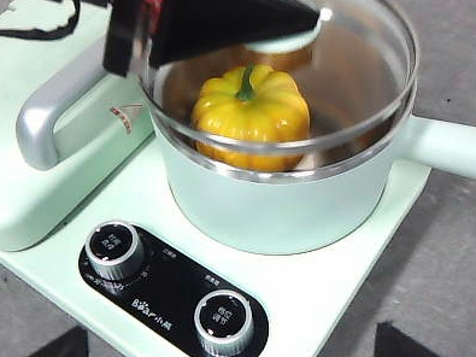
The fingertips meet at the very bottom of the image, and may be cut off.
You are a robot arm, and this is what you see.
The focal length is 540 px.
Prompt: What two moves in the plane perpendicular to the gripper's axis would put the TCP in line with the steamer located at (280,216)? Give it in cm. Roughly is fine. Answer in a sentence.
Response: In gripper coordinates, pointing the fingers straight at the steamer located at (280,216) calls for a shift of 3 centimetres to the right and 4 centimetres down.

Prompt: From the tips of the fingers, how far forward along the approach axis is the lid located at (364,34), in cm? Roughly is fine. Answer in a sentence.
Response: Along the tool axis, the lid located at (364,34) sits beyond the tool tip by 24 centimetres.

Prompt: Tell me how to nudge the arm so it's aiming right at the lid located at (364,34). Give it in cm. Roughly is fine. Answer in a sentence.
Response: The planar move that aligns the end effector with the lid located at (364,34) is 8 centimetres to the right and 5 centimetres up.

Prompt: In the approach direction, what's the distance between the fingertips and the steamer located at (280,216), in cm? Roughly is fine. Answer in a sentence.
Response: The fingertips would draw level with the steamer located at (280,216) after a forward move of 18 centimetres.

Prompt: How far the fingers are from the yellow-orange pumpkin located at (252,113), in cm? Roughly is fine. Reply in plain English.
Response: Straight-line range from the fingertips to the yellow-orange pumpkin located at (252,113): 24 centimetres.

